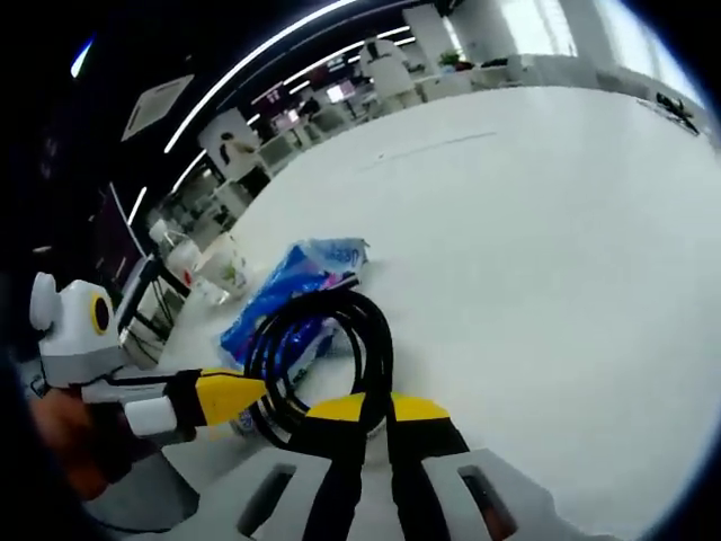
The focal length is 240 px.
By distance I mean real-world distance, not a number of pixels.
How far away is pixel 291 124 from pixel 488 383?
3642 mm

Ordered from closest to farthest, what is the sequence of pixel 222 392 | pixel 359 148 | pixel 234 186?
1. pixel 222 392
2. pixel 359 148
3. pixel 234 186

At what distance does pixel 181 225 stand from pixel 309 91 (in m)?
3.304

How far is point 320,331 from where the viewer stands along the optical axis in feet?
0.635

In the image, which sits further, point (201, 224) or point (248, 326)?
point (201, 224)

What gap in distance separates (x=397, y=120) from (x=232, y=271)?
0.703 meters

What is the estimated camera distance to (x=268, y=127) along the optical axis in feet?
8.267

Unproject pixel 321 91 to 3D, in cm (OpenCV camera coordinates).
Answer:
(-67.4, -255.5, 242.2)

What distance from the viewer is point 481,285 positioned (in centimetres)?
16.9

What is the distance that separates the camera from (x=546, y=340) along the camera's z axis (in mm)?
120

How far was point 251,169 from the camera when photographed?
104.21 inches

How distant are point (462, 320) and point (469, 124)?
0.470m

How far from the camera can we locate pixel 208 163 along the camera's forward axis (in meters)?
3.160

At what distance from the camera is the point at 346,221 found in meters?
0.322

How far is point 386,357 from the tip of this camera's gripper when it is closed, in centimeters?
1.3

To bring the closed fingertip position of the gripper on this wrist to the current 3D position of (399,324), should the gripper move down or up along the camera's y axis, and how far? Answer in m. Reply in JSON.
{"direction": "up", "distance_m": 0.022}

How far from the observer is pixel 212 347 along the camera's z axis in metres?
0.277

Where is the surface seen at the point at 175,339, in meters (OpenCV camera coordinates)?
(-0.419, 0.125, 0.369)

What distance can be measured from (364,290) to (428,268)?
62 millimetres

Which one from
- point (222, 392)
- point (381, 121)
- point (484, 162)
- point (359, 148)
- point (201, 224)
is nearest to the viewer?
point (222, 392)

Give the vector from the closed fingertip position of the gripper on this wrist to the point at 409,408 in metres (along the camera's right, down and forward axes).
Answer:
(0.004, -0.003, -0.040)

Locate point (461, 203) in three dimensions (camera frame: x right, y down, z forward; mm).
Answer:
(100, -86, 242)

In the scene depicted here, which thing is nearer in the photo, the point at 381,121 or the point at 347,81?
the point at 381,121

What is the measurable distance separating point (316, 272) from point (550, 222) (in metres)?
0.230

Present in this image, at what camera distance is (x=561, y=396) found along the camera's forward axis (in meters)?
0.094

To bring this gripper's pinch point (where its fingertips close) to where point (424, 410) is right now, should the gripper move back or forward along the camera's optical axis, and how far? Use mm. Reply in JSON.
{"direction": "back", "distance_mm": 42}

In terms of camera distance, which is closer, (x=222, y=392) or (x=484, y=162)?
(x=222, y=392)
